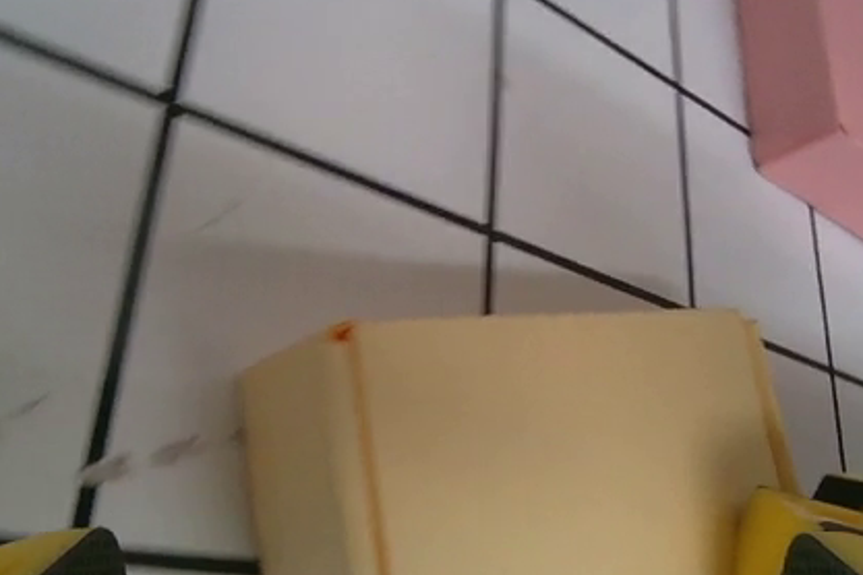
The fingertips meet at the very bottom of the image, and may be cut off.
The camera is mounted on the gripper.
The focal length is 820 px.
how far left or right do the fingers have to go to be in line with the pink box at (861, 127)
(Unit: inches) Reply in plain English. -> The lateral shift required before the jaws line up with the pink box is 6.9 inches right.
What distance along the pointing axis separates the jaws from the pink box (inches)? Reply in plain English. -> Depth-wise, along the approach, the pink box lies in front of the fingers by 10.6 inches.
